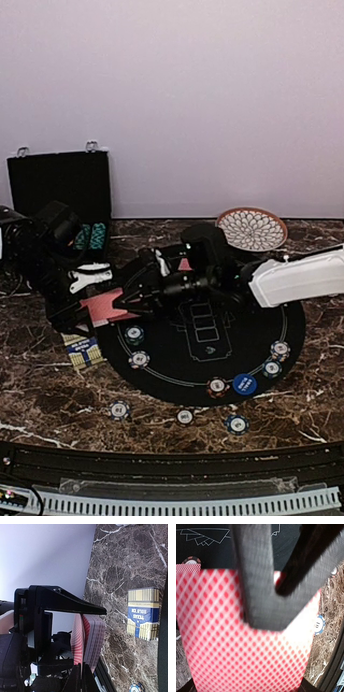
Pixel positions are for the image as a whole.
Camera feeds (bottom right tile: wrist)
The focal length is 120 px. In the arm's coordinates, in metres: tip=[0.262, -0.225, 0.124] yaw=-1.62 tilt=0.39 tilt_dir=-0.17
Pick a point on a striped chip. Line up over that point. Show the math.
Striped chip: pixel (191, 560)
Going straight down, the gripper lands at: (243, 637)
Offset right in the image ~ -0.085 m
Offset up in the image ~ 0.134 m
Image right, in the arm's axes = (cos(yaw), sin(yaw)) = (cos(-1.62), sin(-1.62)) = (-0.049, -0.999)
Image up, in the arm's axes = (-sin(yaw), cos(yaw)) = (0.999, -0.049)
Move = offset right * image right + offset up * image up = -0.085 * (-0.049, -0.999) + 0.134 * (0.999, -0.049) = (0.138, 0.078) m
Goal = tip + move = (0.262, -0.225) + (0.138, 0.078) = (0.400, -0.147) m
Length of the move = sqrt(0.138**2 + 0.078**2) = 0.159 m
Lined up already (within 0.02 m)? 0.159 >= 0.02, so no
